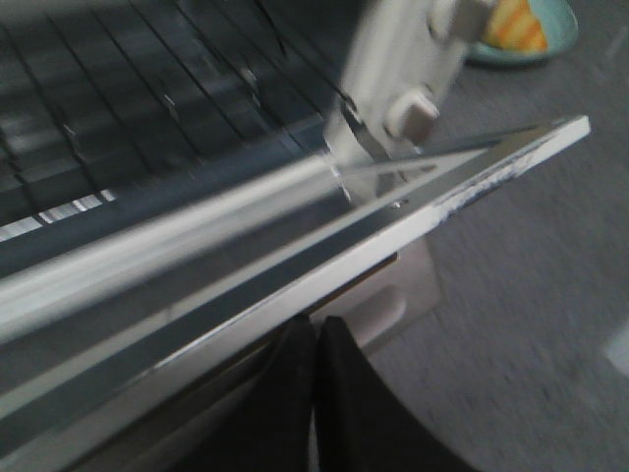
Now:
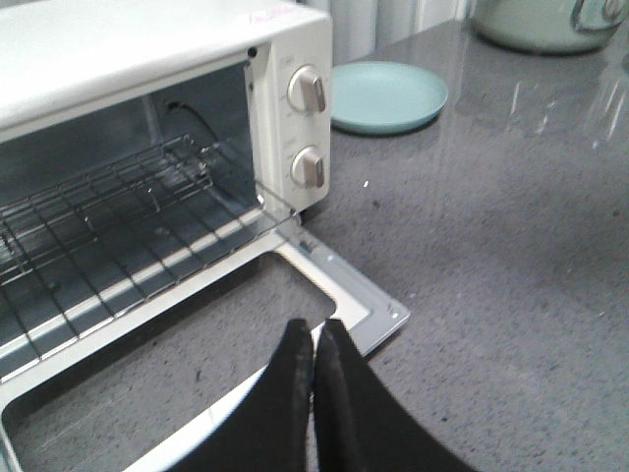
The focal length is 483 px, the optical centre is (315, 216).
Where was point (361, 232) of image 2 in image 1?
hidden
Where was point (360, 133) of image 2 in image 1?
hidden
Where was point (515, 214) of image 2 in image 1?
out of view
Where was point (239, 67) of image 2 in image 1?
out of view
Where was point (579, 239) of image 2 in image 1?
out of view
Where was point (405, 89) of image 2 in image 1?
out of view
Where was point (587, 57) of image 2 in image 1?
out of view
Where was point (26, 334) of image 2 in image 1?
out of view
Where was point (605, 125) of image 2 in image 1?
out of view
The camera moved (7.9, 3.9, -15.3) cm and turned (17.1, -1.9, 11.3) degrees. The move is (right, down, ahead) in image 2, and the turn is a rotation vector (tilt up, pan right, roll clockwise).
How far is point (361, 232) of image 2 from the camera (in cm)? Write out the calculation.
Same point in image 1: hidden, so can't triangulate
Estimated depth ≈ 48.8 cm
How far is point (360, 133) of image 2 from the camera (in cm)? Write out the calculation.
Same point in image 1: hidden, so can't triangulate
Estimated depth ≈ 63.9 cm
